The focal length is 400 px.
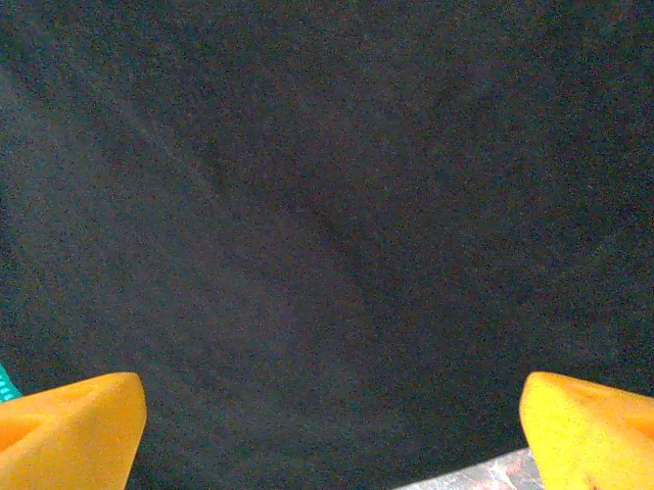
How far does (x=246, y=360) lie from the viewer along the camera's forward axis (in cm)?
25.2

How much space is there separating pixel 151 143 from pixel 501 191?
20.4 centimetres

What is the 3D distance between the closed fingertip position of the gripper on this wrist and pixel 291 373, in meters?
0.146

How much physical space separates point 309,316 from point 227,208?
7.5 centimetres

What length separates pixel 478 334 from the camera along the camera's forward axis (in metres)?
0.161

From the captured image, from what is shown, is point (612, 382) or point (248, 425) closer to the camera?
point (612, 382)

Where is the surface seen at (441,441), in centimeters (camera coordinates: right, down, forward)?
(5.2, 9.4, 18.6)

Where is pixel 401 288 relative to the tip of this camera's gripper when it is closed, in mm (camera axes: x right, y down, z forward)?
(30, -15, 82)

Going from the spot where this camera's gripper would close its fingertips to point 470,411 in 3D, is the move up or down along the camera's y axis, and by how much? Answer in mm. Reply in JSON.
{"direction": "down", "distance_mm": 39}

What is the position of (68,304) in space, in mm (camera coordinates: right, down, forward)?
(-258, 62, 389)

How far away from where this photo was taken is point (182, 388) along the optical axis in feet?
1.013

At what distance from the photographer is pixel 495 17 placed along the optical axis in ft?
0.418

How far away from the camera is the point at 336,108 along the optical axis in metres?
0.168

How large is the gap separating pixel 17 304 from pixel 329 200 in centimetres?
48.7

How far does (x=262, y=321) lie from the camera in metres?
0.232

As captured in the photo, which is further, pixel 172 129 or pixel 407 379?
pixel 172 129

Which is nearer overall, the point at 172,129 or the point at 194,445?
the point at 172,129

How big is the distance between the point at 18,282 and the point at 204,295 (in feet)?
1.107

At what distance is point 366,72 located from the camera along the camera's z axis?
0.156m

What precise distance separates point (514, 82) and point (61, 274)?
0.410 metres

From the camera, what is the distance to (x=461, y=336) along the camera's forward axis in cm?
16.5

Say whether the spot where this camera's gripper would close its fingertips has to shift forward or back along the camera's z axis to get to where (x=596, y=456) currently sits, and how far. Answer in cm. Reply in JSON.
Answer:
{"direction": "back", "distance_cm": 2.5}

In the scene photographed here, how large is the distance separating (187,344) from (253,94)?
0.608 feet

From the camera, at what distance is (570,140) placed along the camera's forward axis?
12.5 centimetres

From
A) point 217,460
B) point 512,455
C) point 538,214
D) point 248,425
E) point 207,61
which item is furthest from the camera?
point 217,460

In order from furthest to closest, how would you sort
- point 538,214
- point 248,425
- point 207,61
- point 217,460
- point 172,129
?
point 217,460
point 248,425
point 172,129
point 207,61
point 538,214

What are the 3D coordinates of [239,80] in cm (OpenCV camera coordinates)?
(-4.4, -7.8, 19.2)
